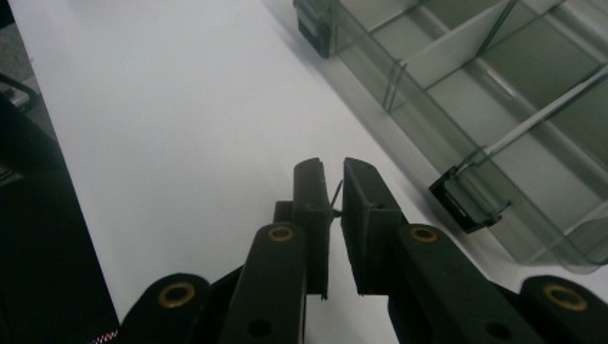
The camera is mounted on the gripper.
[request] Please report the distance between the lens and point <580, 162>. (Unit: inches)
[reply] 5.9 inches, roughly.
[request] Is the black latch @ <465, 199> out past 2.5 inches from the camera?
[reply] Yes.
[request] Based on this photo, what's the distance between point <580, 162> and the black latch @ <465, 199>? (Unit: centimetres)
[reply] It comes to 7.4 centimetres.
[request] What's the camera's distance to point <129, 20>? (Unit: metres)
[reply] Approximately 0.206 metres.
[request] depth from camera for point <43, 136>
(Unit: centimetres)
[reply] Its depth is about 38.4 centimetres.
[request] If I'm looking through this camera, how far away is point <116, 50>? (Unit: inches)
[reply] Roughly 7.8 inches from the viewpoint.
